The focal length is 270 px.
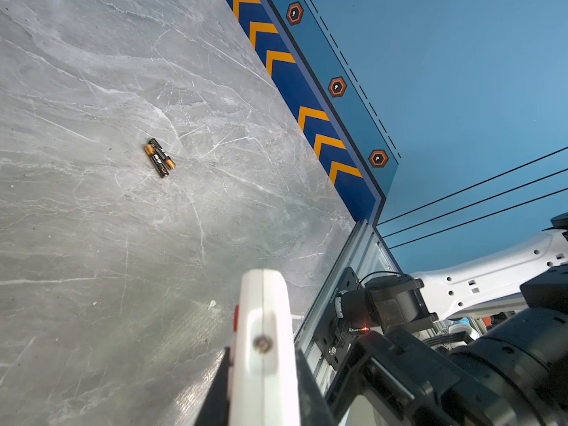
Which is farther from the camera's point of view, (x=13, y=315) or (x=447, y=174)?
(x=447, y=174)

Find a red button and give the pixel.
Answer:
(236,318)

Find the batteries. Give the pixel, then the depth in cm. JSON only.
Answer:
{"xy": [159, 158], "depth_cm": 33.5}

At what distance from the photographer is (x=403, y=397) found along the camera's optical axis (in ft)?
0.452

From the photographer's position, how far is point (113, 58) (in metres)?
0.345

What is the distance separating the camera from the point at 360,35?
0.611 metres

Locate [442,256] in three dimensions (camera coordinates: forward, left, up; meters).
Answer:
(0.713, -0.399, -0.103)

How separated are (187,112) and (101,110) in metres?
0.128

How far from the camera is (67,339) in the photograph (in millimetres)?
214

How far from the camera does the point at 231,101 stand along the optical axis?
0.507 metres

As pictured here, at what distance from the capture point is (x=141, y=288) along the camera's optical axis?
0.890 ft

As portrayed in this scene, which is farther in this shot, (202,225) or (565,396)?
(202,225)

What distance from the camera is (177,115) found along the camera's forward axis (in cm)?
39.4

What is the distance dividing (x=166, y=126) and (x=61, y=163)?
0.478 feet

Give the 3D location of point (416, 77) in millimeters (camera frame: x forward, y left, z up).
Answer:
(596, -285, 273)

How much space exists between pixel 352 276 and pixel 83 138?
1.692ft

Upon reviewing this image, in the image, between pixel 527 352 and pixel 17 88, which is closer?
pixel 527 352

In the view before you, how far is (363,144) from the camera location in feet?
2.297

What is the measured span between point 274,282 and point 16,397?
24.0 centimetres
